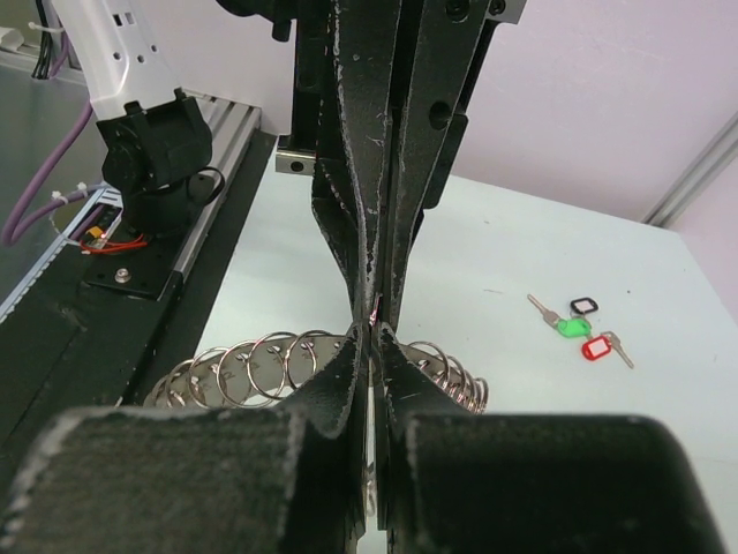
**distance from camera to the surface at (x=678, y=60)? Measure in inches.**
24.9 in

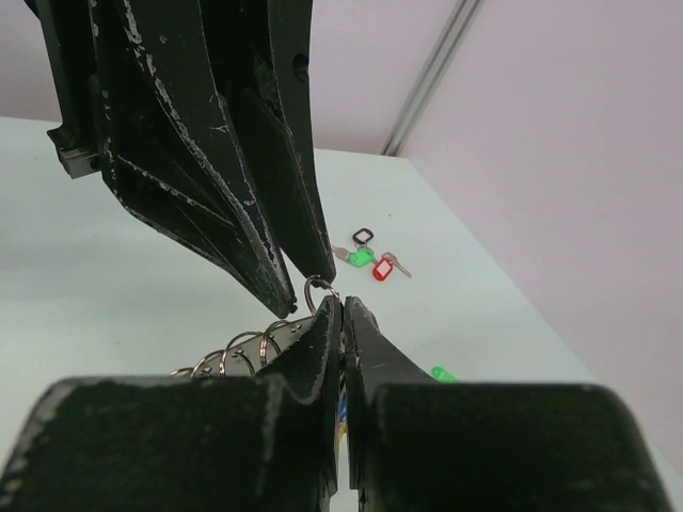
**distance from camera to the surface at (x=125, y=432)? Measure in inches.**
1.3 in

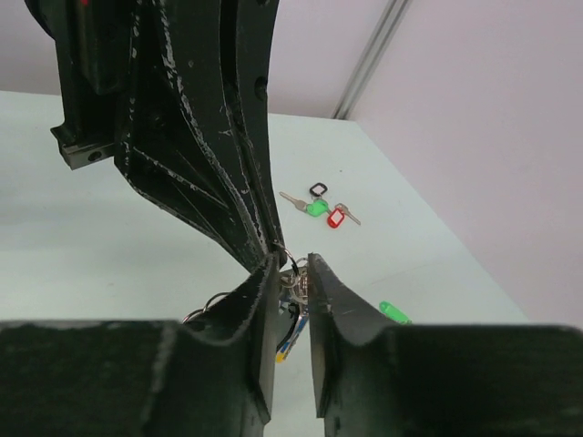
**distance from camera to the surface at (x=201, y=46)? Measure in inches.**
4.4 in

